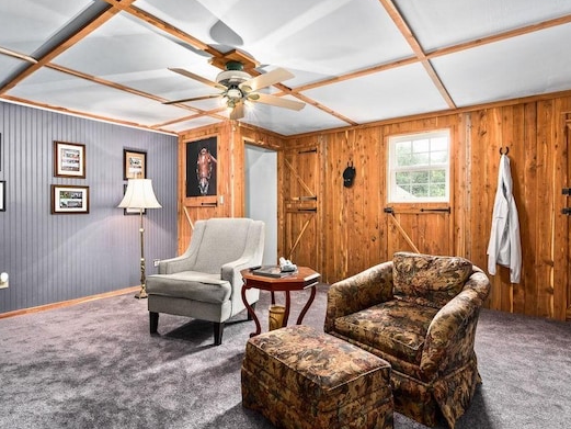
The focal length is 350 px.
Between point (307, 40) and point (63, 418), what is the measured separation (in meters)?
2.86

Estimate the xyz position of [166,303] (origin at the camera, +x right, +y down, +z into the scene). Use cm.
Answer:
(-107, 79, 301)

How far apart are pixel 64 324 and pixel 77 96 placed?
2.40m

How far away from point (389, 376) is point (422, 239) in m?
3.24

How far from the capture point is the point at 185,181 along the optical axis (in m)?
5.38

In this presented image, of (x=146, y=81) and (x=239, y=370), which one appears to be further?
(x=146, y=81)

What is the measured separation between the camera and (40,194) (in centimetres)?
388

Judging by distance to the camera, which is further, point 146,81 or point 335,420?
point 146,81

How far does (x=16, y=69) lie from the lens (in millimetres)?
2899

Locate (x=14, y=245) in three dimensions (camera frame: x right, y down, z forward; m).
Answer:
(-3.03, 0.34, 3.66)

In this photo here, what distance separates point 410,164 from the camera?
4.86 metres

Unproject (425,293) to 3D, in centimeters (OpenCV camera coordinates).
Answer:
(98, 56, 252)

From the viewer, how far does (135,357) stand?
102 inches

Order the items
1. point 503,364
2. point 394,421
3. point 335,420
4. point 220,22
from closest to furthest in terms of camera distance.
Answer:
point 335,420
point 394,421
point 220,22
point 503,364

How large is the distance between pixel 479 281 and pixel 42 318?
4.09 meters

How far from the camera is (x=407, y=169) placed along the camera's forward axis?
486cm

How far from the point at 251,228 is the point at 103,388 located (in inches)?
79.1

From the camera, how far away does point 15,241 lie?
3.67m

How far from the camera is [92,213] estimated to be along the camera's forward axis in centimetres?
436

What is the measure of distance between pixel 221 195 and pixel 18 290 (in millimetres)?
2679

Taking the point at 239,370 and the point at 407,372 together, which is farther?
the point at 239,370

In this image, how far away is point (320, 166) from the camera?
18.2 feet

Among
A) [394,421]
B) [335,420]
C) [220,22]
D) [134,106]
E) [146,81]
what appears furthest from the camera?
[134,106]
